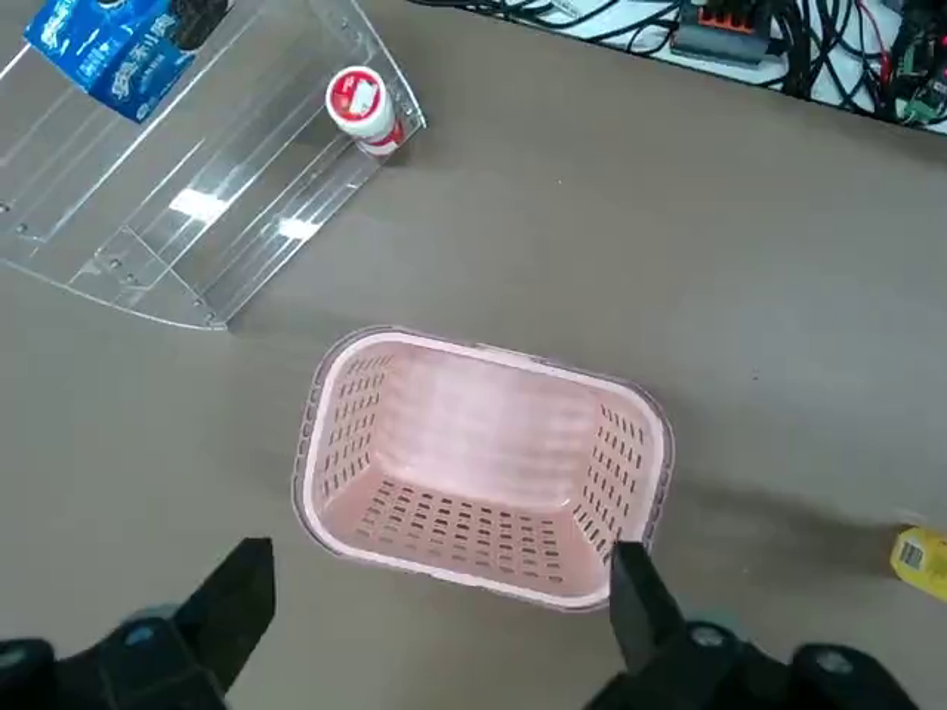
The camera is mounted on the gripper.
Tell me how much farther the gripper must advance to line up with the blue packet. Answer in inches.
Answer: 9.5 inches
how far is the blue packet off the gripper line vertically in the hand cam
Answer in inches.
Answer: 8.9 inches up
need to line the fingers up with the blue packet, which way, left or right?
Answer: left
